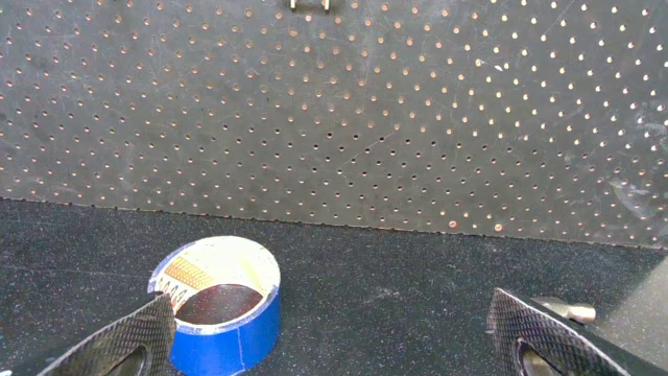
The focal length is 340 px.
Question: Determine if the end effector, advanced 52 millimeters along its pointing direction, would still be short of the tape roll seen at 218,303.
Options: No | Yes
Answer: Yes

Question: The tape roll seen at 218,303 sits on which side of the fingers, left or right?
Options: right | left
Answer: left

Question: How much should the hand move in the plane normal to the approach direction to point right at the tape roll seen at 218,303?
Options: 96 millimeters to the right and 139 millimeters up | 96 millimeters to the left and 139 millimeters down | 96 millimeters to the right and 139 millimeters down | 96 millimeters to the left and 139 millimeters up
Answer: 96 millimeters to the left and 139 millimeters down

